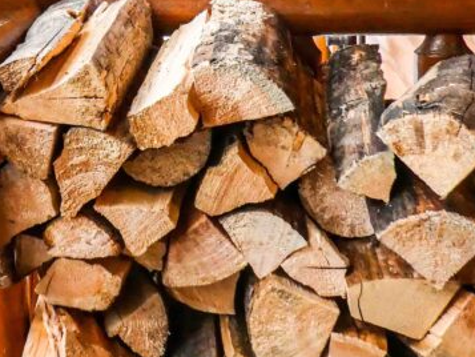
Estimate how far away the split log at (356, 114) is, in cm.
126.0
